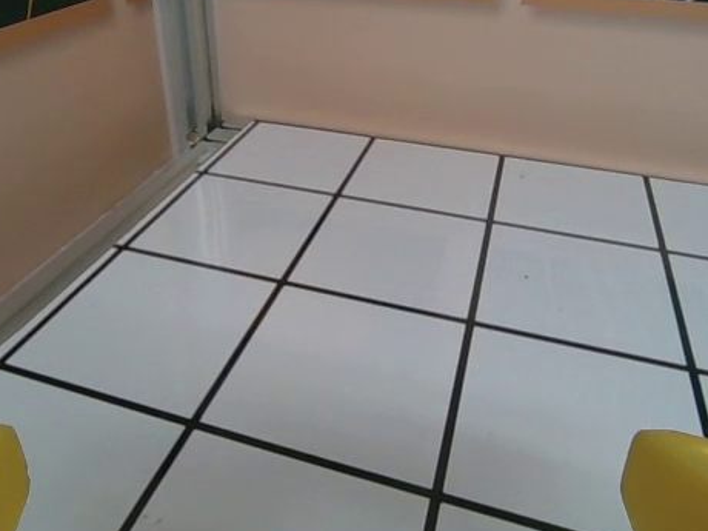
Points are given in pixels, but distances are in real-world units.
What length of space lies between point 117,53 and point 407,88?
225mm

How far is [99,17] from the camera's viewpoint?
407 mm

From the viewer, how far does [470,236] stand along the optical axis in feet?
1.214

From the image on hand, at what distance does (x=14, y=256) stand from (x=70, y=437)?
0.538 feet

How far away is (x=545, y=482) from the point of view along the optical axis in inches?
9.21

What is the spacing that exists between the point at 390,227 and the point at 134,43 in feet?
0.821

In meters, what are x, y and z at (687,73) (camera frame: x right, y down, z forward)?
(0.232, -0.135, 0.430)

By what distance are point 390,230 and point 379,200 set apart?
3.5cm

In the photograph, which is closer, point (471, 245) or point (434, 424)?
point (434, 424)

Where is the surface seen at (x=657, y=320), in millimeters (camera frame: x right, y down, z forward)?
(151, 27, 313)

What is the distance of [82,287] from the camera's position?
1.041ft

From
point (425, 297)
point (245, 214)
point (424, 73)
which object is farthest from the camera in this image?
point (424, 73)

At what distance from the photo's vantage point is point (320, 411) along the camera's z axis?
0.842 feet

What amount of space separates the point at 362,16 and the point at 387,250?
0.218 m

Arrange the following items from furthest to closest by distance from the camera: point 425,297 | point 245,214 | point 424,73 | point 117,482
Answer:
point 424,73
point 245,214
point 425,297
point 117,482

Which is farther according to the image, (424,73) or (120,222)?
(424,73)

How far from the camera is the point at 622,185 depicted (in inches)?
16.91

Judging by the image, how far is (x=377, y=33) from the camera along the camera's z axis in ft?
1.553

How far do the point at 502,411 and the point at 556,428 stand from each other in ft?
0.071

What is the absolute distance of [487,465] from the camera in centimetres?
23.9

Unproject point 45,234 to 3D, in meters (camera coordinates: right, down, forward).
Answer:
(-0.197, -0.020, 0.377)

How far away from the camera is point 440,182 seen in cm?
42.4

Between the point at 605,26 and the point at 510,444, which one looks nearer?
the point at 510,444
